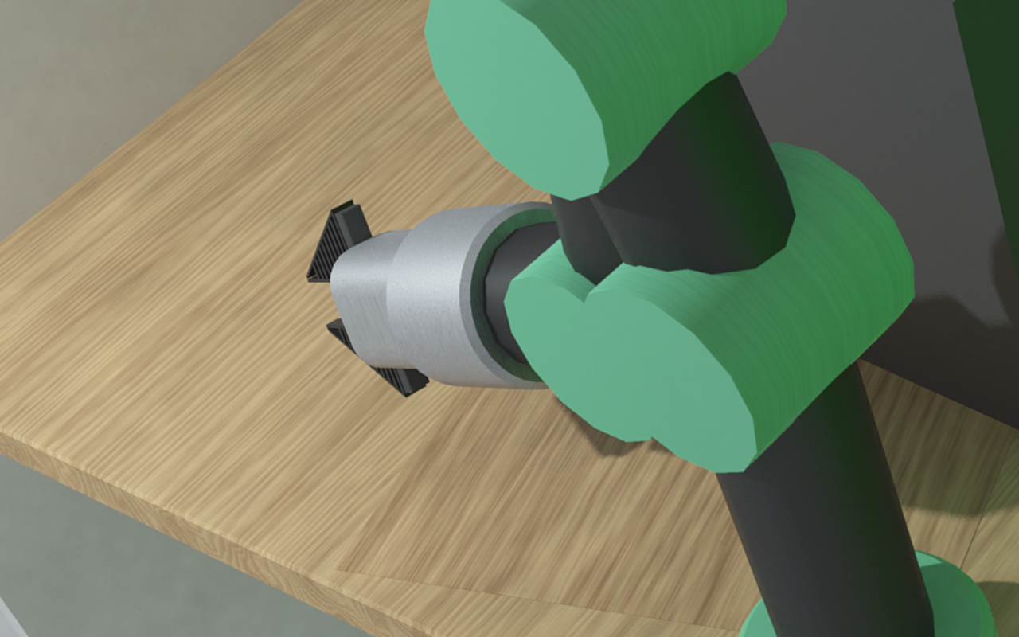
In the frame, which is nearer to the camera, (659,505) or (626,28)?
(626,28)

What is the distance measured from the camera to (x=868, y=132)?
0.78m

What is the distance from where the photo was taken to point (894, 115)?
0.76 meters

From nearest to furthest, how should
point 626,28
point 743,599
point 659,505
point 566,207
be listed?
point 626,28, point 566,207, point 743,599, point 659,505

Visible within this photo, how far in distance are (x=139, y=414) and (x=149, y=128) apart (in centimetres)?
33.2

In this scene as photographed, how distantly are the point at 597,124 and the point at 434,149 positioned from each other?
64.5 cm

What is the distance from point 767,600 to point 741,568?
0.12 meters

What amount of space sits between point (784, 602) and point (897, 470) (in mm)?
170

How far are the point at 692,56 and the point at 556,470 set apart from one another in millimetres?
380

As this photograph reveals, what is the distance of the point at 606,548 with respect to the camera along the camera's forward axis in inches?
33.92

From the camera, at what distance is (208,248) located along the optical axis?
1.19m

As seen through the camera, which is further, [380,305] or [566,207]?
[380,305]

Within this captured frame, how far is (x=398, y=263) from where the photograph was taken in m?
0.79

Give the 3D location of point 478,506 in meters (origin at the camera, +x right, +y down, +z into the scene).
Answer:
(-0.015, 0.088, 0.913)

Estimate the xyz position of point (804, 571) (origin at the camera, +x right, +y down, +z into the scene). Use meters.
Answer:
(0.102, 0.087, 0.669)

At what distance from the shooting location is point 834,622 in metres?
0.68

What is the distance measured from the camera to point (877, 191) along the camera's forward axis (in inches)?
31.69

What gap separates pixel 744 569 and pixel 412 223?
38.0 centimetres

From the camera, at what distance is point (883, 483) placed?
2.184 feet

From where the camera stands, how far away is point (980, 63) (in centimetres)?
71.2

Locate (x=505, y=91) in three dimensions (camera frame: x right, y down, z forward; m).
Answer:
(-0.001, -0.067, 0.575)

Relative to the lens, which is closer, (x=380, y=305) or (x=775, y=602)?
(x=775, y=602)

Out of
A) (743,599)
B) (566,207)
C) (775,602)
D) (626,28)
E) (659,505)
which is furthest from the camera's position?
(659,505)
